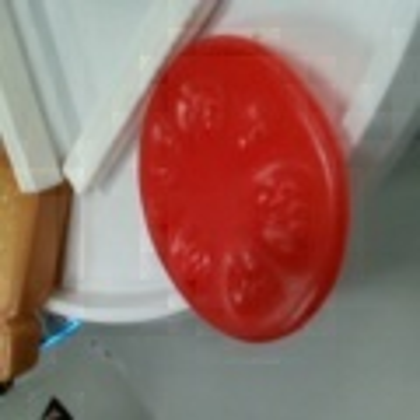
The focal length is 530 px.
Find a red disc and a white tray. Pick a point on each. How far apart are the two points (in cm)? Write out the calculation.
Red disc: at (243, 173), depth ≈ 11.5 cm
White tray: at (75, 47), depth ≈ 15.2 cm
Gap across the image ≈ 6.1 cm
Depth gap = 15.2 − 11.5 = 3.7 cm
Distance = √(gap across the image² + depth gap²) = √(6.1² + 3.7²) = 7.1 cm
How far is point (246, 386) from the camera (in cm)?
27.5
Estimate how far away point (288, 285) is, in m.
0.110
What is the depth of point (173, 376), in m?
0.307
